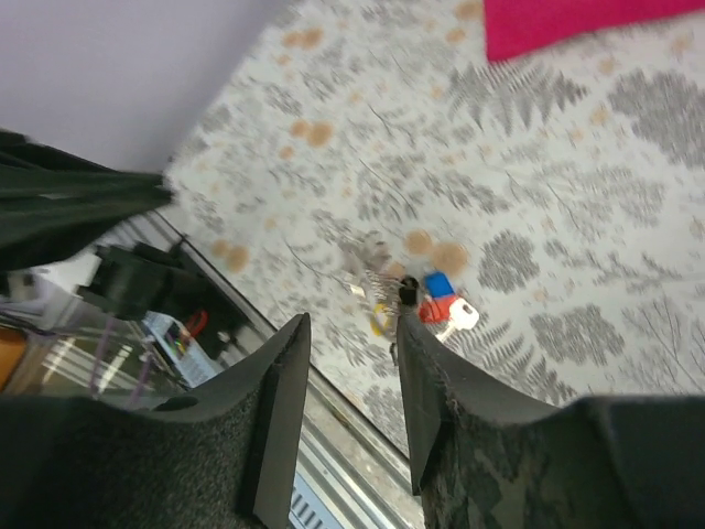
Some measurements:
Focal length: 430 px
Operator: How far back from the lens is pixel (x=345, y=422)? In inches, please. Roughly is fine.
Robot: 18 inches.
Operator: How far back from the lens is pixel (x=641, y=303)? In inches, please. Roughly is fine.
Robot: 14 inches.
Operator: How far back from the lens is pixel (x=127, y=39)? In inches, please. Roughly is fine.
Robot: 25 inches.
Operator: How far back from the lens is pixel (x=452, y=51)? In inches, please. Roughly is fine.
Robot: 21 inches.
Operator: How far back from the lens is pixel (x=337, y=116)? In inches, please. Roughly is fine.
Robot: 23 inches.
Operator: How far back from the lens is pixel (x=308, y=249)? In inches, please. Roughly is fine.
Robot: 21 inches.
